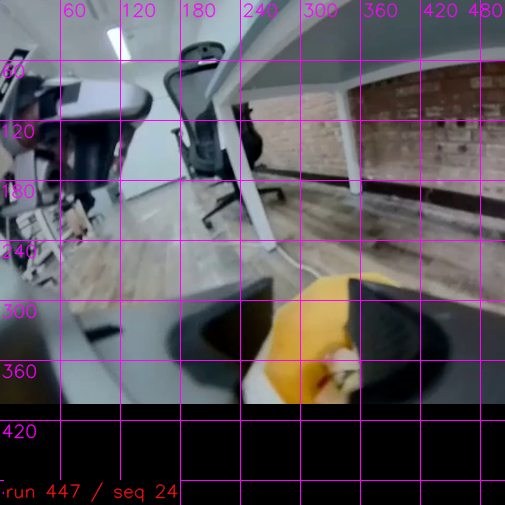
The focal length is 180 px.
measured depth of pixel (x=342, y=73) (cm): 61.7
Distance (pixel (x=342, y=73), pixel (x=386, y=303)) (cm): 88.2
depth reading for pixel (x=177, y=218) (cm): 184.2
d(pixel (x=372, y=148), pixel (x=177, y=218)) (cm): 179.0
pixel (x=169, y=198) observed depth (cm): 294.9
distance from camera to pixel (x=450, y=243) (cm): 41.4
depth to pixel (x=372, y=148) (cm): 87.0
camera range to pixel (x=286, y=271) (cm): 72.2
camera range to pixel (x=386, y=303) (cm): 6.8
